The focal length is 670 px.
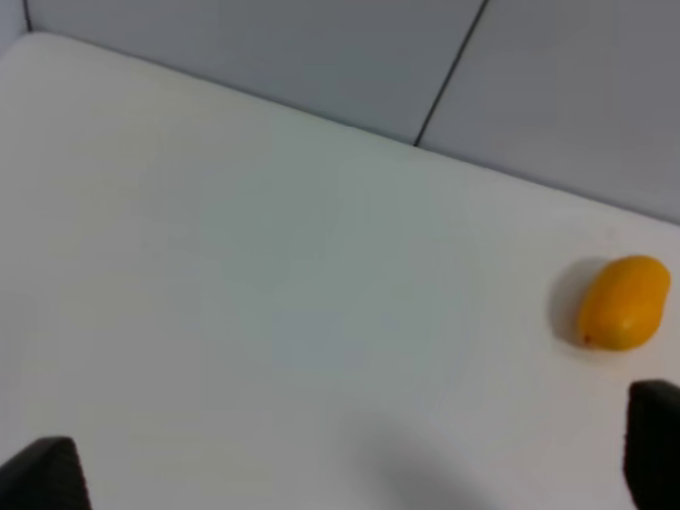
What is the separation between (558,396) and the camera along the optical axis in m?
0.55

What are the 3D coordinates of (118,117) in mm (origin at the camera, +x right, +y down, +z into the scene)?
(-194, -121, 596)

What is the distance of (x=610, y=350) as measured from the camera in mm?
578

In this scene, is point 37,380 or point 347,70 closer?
point 37,380

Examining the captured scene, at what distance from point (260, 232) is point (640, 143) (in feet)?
1.20

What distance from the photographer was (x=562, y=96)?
610mm

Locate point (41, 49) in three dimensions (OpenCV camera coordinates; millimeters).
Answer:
(-271, -187, 620)

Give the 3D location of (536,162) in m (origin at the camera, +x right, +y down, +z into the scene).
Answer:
(0.195, -0.092, 0.675)

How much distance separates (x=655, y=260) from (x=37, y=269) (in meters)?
0.50

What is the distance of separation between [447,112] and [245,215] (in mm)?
220

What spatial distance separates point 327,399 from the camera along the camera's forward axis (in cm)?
49.4

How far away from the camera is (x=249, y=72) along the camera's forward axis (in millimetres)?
645

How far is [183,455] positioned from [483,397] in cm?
22.9

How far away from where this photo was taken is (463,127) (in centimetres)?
65.6

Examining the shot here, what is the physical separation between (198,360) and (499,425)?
231mm

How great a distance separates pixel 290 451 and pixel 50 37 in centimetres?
44.2

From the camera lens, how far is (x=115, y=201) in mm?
546

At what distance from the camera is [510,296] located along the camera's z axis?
590 millimetres

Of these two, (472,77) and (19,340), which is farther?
(472,77)

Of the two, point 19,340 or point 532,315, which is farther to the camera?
point 532,315

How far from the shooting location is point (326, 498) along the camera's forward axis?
17.92 inches
